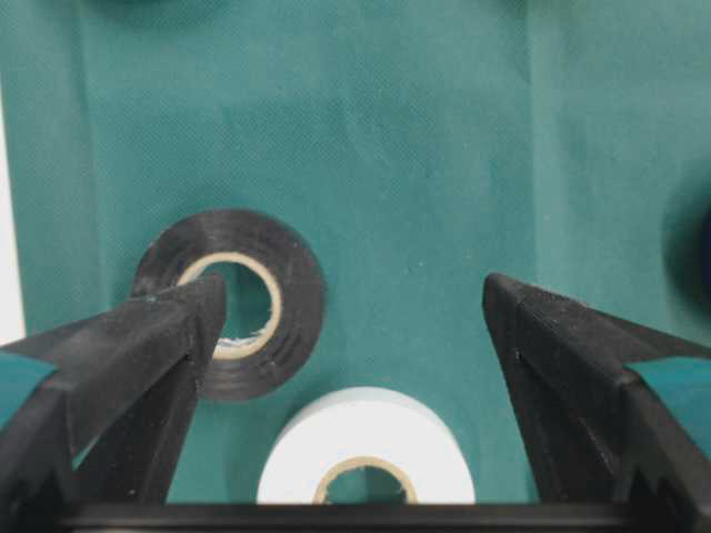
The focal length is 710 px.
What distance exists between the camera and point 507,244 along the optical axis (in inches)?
10.32

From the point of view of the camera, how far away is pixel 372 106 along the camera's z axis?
0.259 m

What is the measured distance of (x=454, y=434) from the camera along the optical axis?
0.876ft

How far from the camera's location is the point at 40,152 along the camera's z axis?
0.259 meters

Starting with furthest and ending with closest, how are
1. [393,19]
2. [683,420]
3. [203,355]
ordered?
1. [393,19]
2. [203,355]
3. [683,420]

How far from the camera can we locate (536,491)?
0.880ft

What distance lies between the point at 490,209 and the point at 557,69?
5.6 cm

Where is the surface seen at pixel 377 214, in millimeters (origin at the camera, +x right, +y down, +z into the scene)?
(9, -19, 262)

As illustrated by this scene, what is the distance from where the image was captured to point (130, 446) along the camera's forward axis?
130mm

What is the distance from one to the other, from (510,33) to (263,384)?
6.06 inches

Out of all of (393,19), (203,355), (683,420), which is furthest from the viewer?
(393,19)

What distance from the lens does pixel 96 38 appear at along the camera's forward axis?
0.844 ft

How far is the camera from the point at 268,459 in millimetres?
251

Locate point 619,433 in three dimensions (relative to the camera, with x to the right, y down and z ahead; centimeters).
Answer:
(3.7, 2.3, 9.9)

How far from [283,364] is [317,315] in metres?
0.020

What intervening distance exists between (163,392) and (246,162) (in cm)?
13.8

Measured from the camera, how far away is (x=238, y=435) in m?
0.267

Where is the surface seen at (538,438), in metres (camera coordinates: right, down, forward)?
(0.035, 0.032, 0.133)

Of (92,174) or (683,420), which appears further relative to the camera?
(92,174)

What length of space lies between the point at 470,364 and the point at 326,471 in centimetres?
6.6

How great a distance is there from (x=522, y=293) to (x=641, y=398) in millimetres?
53

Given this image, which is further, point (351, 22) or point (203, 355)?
point (351, 22)

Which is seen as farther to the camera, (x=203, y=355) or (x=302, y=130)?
(x=302, y=130)
